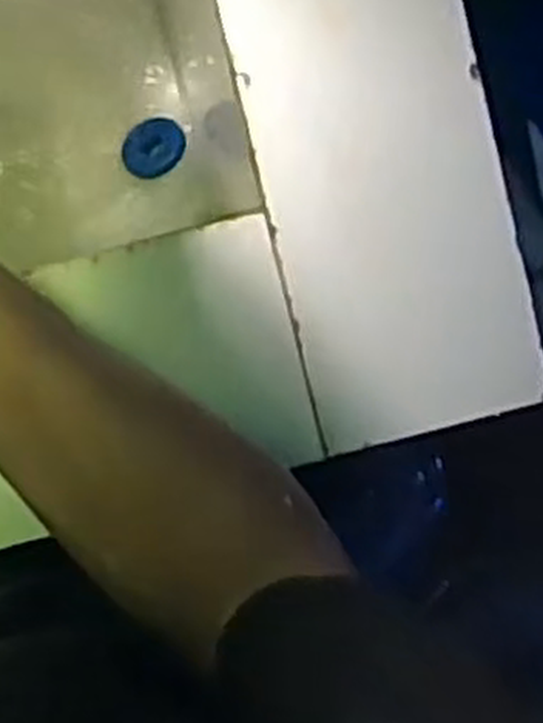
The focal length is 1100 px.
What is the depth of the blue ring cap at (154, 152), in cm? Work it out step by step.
Endpoints: (120, 148), (187, 148)
True size ~ 5.6 cm
Apparent size = 187 - 120 = 67 px
Distance from the camera = focal length * true size / apparent size = 1100 * 5.6 / 67 = 91.9 cm
